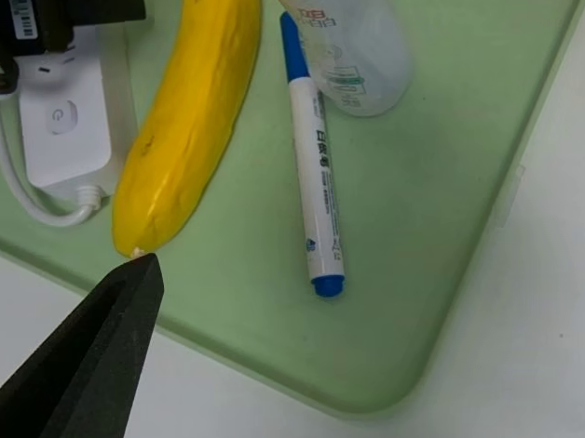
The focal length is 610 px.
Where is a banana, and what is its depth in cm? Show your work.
Position in the image: (178, 149)
Endpoints: (154, 99), (234, 121)
Size in the image = √((234 − 154)² + (121 − 99)²) = 83 px
Physical size ≈ 3.9 cm
Distance from the camera = focal length × physical size ÷ size in the image = 610 × 3.9 ÷ 83 = 28.7 cm
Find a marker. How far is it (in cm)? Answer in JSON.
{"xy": [310, 139], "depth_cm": 28.8}
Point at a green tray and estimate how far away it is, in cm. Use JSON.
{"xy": [339, 351], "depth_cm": 28.6}
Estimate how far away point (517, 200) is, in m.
0.28
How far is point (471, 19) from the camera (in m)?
0.29
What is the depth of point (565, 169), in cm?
27.7
